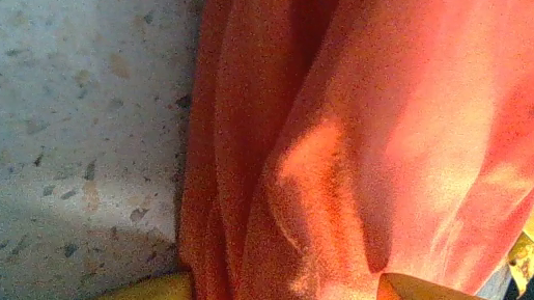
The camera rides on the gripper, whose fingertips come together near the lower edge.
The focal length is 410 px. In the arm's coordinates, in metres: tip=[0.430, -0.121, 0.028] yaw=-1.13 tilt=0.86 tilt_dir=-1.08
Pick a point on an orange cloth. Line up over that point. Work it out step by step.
Orange cloth: pixel (401, 58)
Where the gripper would land: (286, 294)
Error right in the image ≈ 0.027 m
Error up in the image ≈ 0.051 m
Image right, in the arm's axes = (cos(yaw), sin(yaw)) = (cos(-1.13), sin(-1.13)) = (0.427, -0.904)
Image up, in the arm's axes = (-sin(yaw), cos(yaw)) = (0.904, 0.427)
Move = error right × image right + error up × image up = 0.027 × (0.427, -0.904) + 0.051 × (0.904, 0.427) = (0.058, -0.003) m
Target = tip + move = (0.430, -0.121) + (0.058, -0.003) = (0.488, -0.124) m
Length of the move = √(0.058² + (-0.003)²) = 0.058 m
Lined up before the move (within 0.02 m)? 0.058 ≥ 0.02, so no
